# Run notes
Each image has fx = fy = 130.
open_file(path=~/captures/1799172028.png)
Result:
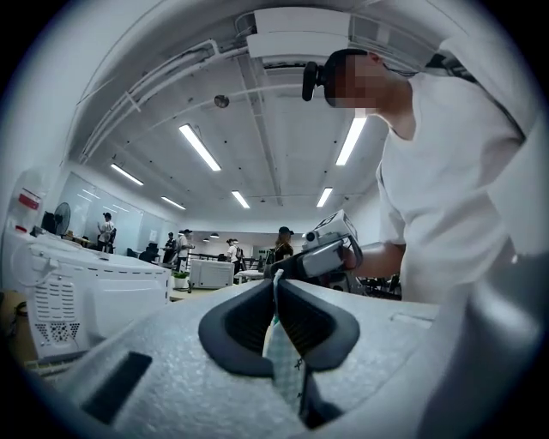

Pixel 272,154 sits 2.92 m from the camera.
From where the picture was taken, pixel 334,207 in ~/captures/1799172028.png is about 5.33 m away.
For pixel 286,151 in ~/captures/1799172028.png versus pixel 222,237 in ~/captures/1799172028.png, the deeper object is pixel 222,237 in ~/captures/1799172028.png.
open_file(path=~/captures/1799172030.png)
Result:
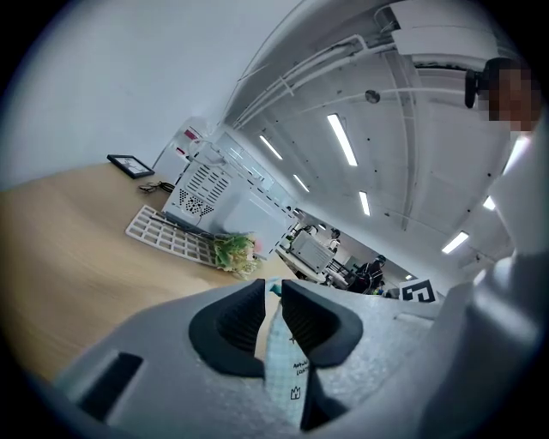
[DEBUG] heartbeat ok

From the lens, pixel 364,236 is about 4.35 m away.
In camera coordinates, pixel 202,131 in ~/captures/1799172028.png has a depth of 2.48 m.
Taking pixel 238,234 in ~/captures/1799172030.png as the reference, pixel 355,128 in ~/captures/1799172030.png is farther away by 2.03 m.
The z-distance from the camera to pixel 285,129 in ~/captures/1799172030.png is 4.28 m.
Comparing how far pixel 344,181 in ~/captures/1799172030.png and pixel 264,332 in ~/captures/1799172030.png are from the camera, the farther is pixel 344,181 in ~/captures/1799172030.png.
